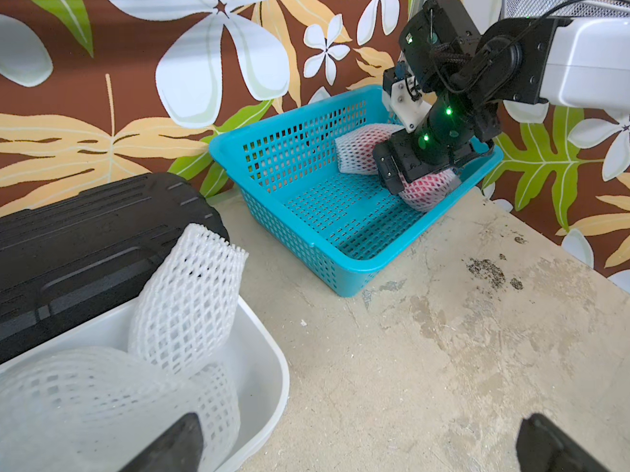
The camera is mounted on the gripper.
how far the tub @ (263, 365) from gripper fingers
I need it in m.
Answer: 0.224 m.
